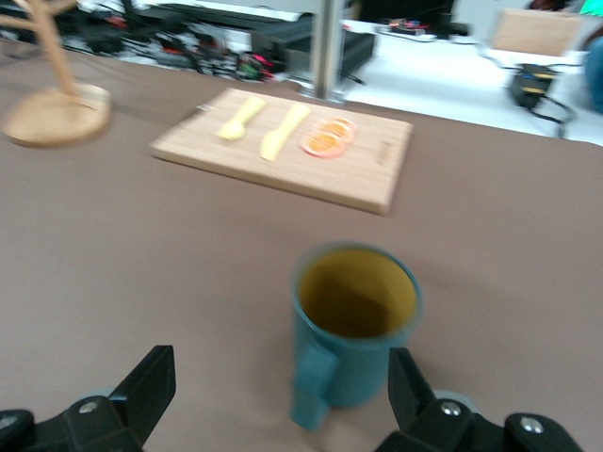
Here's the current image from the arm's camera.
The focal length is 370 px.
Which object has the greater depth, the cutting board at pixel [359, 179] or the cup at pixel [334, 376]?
the cutting board

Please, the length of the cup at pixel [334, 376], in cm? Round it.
12 centimeters

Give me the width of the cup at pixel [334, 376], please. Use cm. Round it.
7 centimeters

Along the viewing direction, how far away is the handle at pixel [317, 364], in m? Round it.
0.21 meters

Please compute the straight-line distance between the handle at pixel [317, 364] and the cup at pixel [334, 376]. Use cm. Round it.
3 centimeters

